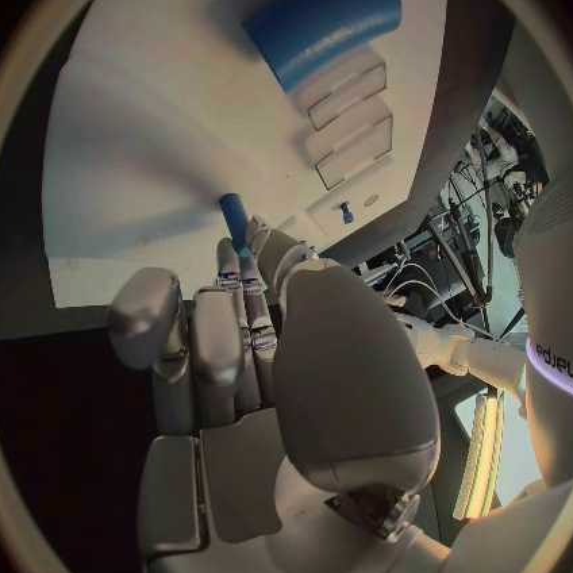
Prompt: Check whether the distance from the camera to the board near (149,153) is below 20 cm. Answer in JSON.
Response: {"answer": true}

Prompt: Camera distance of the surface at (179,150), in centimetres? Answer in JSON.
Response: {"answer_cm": 8.8}

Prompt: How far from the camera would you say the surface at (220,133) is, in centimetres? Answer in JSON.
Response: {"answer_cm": 9.3}

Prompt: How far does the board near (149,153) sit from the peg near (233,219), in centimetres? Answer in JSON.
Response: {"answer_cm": 6.7}

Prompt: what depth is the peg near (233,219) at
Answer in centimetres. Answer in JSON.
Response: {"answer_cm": 12.7}

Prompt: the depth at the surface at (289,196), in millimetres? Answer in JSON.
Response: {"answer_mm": 176}

